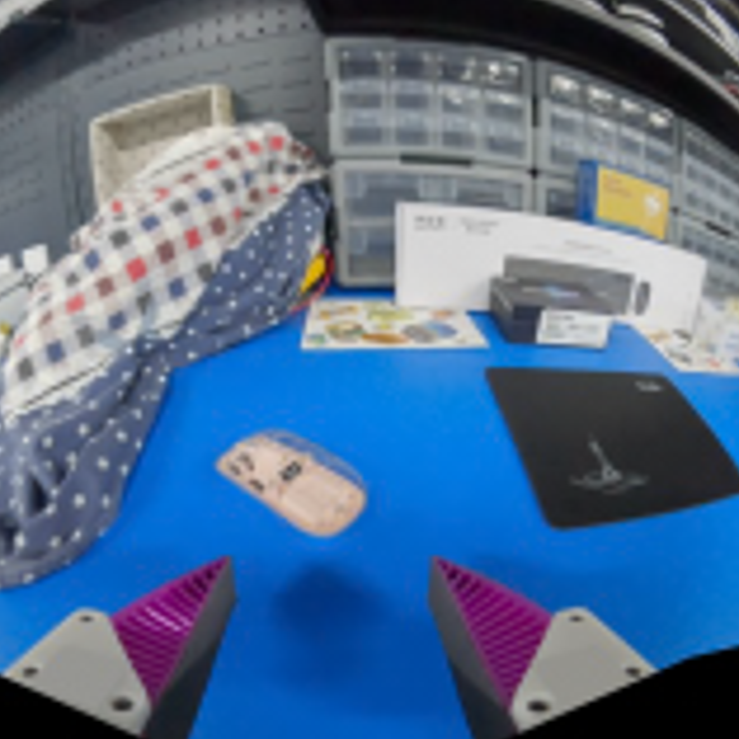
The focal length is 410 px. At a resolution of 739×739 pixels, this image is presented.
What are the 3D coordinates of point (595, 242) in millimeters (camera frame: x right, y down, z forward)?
(321, -183, 496)

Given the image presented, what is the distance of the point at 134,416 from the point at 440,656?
0.28 meters

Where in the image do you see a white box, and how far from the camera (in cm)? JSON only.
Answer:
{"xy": [515, 251], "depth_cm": 51.0}

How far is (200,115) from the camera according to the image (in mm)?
584

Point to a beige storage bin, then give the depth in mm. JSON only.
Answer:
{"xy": [152, 138], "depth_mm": 597}

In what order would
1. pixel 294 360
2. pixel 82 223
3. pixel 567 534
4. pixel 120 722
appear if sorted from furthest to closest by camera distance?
pixel 82 223 → pixel 294 360 → pixel 567 534 → pixel 120 722

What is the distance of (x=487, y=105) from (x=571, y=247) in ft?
0.75

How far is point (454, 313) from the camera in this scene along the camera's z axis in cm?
54.7

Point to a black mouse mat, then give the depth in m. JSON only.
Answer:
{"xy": [614, 440], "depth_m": 0.316}

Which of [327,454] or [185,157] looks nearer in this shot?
[327,454]

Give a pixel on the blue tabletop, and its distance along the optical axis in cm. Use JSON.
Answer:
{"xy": [411, 586], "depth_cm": 20.7}

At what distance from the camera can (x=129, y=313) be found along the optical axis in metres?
0.35

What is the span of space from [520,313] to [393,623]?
0.37m

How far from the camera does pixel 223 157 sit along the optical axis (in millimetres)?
432

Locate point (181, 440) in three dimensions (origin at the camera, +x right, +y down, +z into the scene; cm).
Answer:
(-15.7, 5.8, 31.6)

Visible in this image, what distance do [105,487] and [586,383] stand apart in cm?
44.9

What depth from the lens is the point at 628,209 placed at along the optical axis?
46.5 cm

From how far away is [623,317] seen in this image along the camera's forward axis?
21.64 inches

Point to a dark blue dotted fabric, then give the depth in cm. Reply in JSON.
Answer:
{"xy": [44, 463], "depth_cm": 22.1}

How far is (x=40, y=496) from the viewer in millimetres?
225

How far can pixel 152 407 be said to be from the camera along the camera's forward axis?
322 millimetres

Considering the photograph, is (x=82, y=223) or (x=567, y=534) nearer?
(x=567, y=534)
